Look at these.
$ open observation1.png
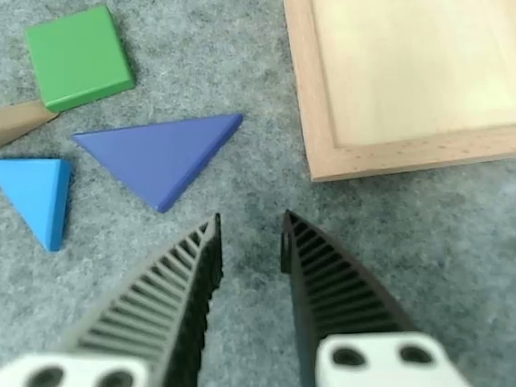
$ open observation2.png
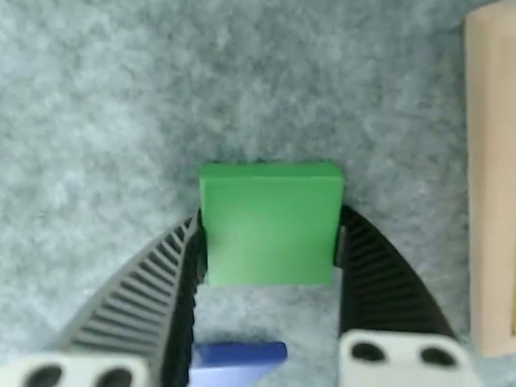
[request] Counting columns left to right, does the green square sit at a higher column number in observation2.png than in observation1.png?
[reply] yes
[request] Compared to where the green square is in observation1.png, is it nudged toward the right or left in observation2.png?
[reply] right
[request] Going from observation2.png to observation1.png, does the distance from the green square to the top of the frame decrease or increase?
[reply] decrease
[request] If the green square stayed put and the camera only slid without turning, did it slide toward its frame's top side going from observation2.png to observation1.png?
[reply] no
